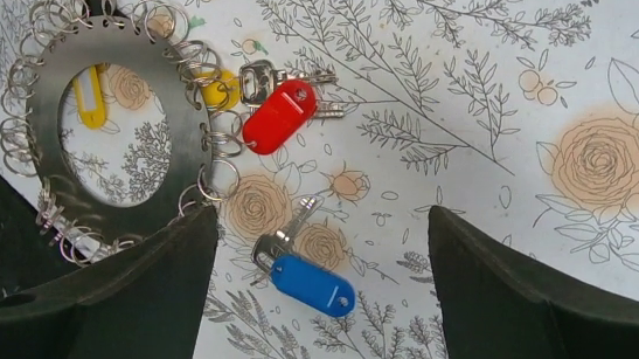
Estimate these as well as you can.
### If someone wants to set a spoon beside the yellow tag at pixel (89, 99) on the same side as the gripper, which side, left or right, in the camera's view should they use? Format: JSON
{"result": "right"}

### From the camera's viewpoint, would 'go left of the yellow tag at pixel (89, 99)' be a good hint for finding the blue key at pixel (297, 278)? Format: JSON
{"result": "no"}

